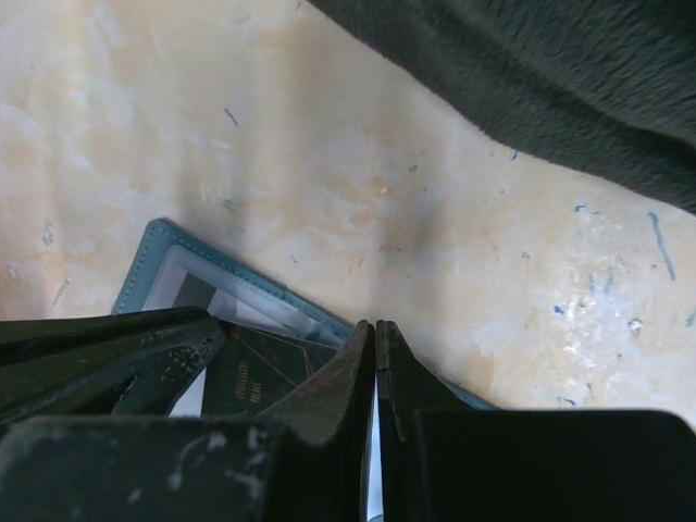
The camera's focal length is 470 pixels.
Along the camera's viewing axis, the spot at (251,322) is 18.2 centimetres out.
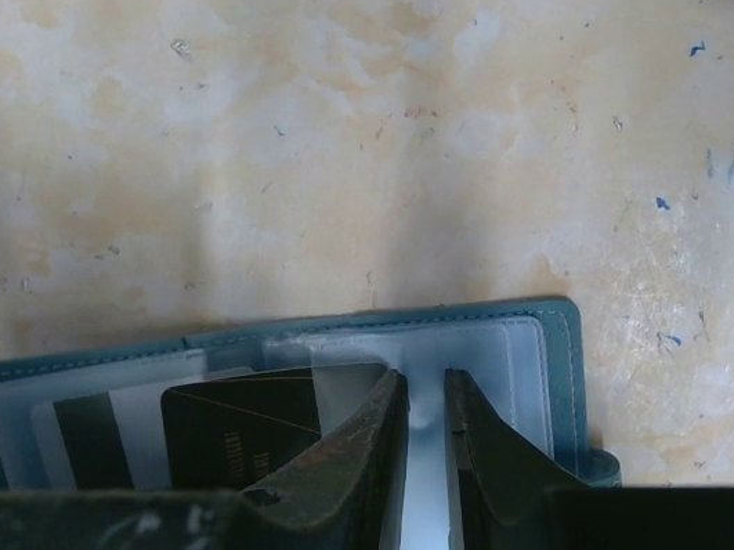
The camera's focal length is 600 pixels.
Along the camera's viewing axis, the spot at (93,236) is 16.8 centimetres out.
